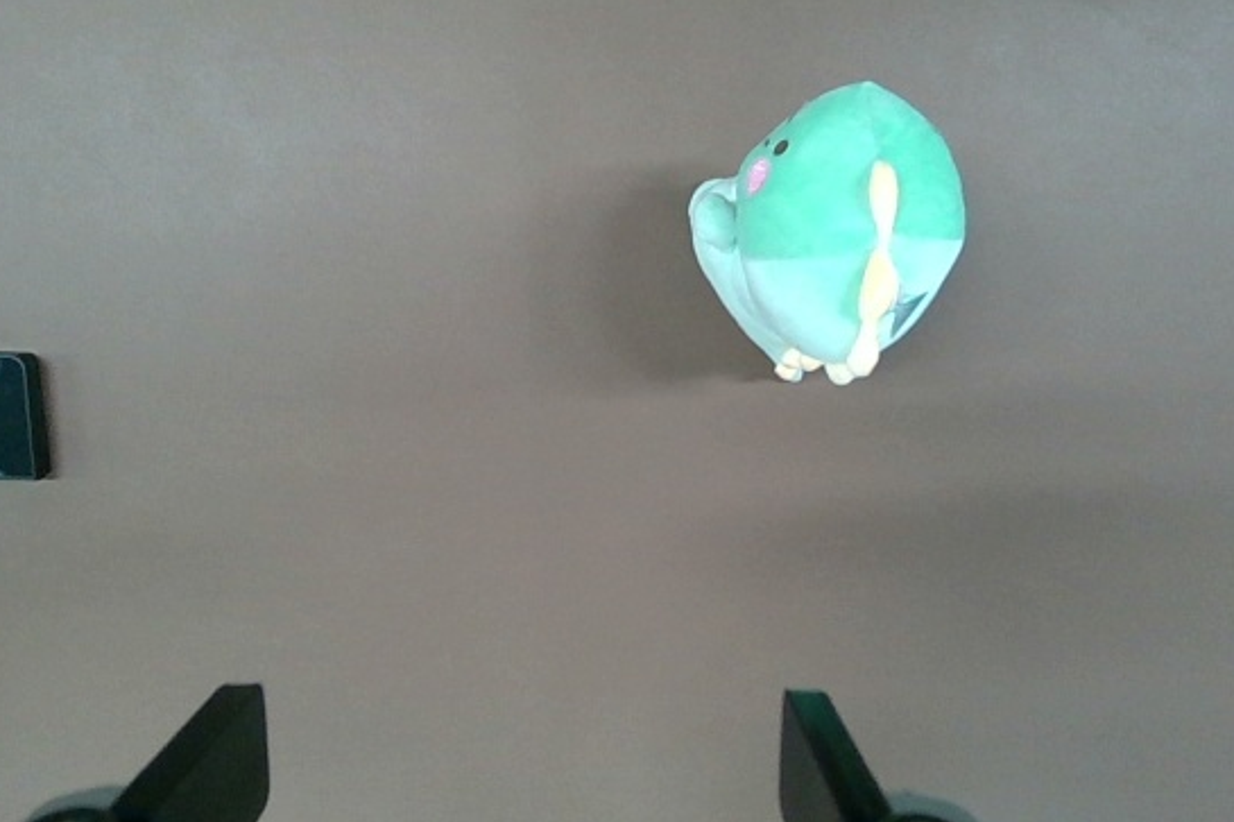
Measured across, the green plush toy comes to 109 mm.
